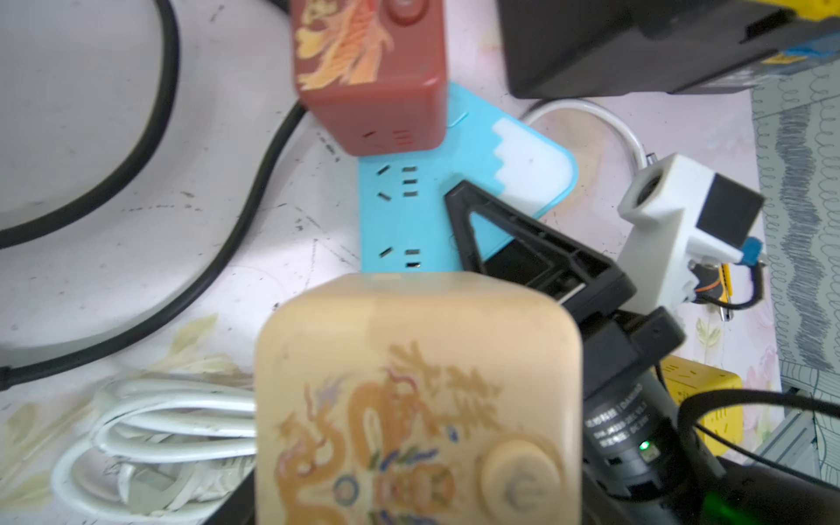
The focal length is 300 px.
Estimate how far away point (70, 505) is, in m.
0.140
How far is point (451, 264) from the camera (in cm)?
15.6
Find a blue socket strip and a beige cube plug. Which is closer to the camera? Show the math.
Blue socket strip: at (408, 214), depth ≈ 15.9 cm
Beige cube plug: at (418, 400), depth ≈ 5.0 cm
Comparison: 5.0 < 15.9
Closer: beige cube plug
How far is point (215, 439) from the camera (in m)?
0.141
